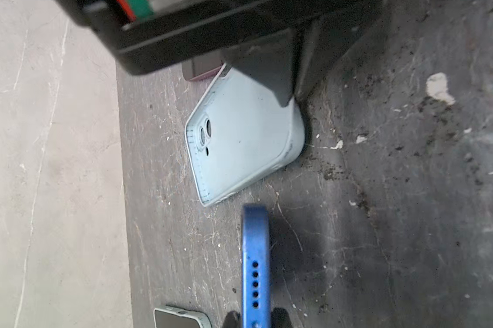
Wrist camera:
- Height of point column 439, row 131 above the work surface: 0.0 inches.
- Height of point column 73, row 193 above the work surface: 2.8 inches.
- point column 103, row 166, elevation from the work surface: 1.0 inches.
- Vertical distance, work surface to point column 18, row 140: 5.5 inches.
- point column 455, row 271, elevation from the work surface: 0.0 inches.
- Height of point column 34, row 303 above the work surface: 5.4 inches.
